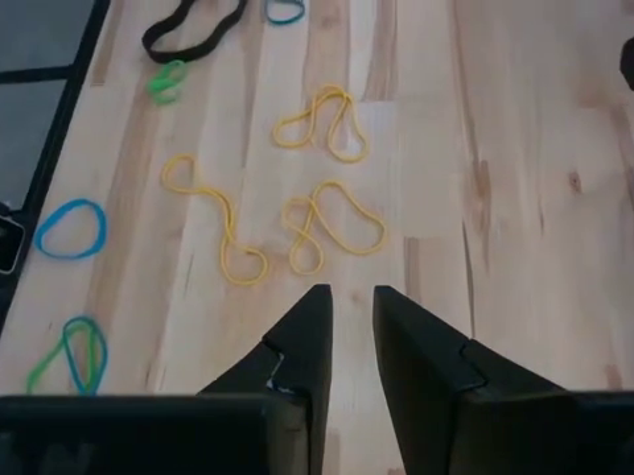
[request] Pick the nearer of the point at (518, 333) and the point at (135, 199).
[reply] point at (518, 333)
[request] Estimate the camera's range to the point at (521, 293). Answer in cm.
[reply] 29.3
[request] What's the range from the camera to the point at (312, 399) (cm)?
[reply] 6.5
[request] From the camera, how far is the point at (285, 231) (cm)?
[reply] 33.8
